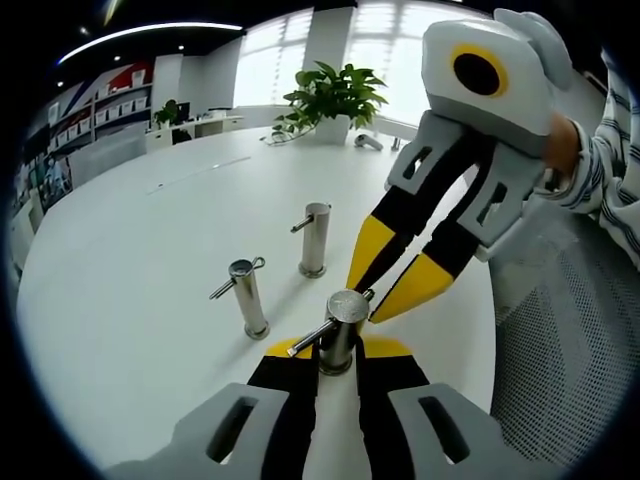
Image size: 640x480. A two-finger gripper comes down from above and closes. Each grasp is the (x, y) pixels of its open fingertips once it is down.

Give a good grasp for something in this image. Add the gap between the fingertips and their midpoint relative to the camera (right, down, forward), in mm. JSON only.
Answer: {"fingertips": [[269, 263], [338, 228]], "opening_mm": 77, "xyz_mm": [-21, -1, 174]}

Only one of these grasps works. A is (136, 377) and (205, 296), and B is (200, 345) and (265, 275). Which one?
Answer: B

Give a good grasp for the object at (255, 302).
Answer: [[215, 305], [269, 304]]

